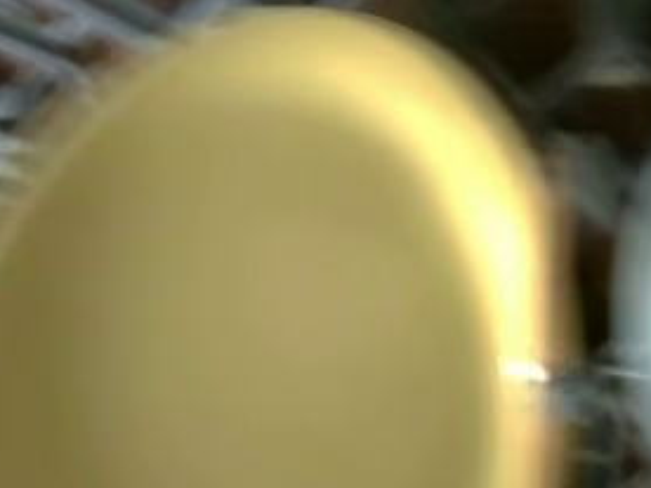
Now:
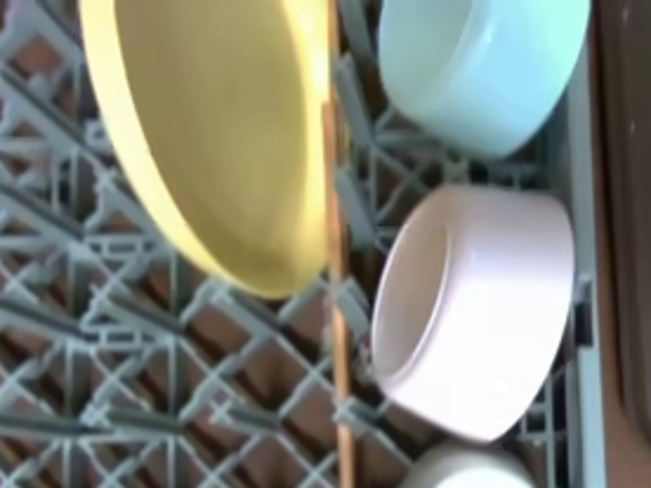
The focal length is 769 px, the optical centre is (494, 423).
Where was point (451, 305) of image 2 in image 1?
out of view
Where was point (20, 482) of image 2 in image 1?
out of view
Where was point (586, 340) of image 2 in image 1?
out of view
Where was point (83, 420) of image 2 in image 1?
out of view
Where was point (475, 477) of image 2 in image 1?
out of view
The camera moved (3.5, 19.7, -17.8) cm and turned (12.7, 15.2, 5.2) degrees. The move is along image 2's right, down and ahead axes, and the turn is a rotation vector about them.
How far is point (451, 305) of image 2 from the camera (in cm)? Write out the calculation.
Match in image 1: out of view, so can't triangulate
Depth by eye ≈ 30.0 cm
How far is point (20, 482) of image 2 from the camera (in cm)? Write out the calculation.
Match in image 1: out of view, so can't triangulate
Depth by eye ≈ 41.3 cm
